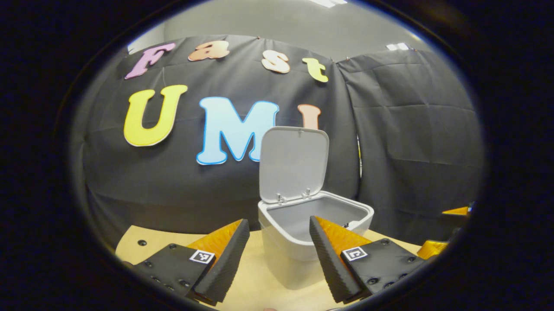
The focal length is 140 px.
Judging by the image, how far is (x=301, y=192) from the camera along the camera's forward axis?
0.375 m

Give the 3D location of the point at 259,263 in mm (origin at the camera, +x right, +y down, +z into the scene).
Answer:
(-54, 423, 356)

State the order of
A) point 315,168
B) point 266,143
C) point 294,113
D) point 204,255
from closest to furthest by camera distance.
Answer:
point 204,255 → point 266,143 → point 315,168 → point 294,113

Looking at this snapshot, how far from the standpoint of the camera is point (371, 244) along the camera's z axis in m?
0.061

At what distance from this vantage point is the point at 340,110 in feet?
3.098

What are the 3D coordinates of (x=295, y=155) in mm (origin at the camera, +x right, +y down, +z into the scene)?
(53, -12, 350)

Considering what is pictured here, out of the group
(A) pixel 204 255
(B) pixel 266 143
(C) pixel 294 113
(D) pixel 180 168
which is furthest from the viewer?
(C) pixel 294 113

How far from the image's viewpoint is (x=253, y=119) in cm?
63.7

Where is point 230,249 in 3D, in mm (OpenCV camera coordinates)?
(-33, 77, 79)

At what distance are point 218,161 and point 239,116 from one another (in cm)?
25.8

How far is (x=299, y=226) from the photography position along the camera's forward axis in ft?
1.234

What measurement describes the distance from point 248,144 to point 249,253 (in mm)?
541

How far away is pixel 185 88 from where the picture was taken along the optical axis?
0.483m

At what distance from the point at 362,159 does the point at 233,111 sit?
0.970m

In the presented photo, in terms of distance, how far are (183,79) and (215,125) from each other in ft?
1.188

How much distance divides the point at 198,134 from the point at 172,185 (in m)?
0.278

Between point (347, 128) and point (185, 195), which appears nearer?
point (185, 195)

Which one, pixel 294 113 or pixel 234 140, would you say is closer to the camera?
pixel 234 140

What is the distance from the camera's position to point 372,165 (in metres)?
0.849

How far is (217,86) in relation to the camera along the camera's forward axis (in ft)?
1.826

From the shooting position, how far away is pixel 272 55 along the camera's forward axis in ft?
2.295

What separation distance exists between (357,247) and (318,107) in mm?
959
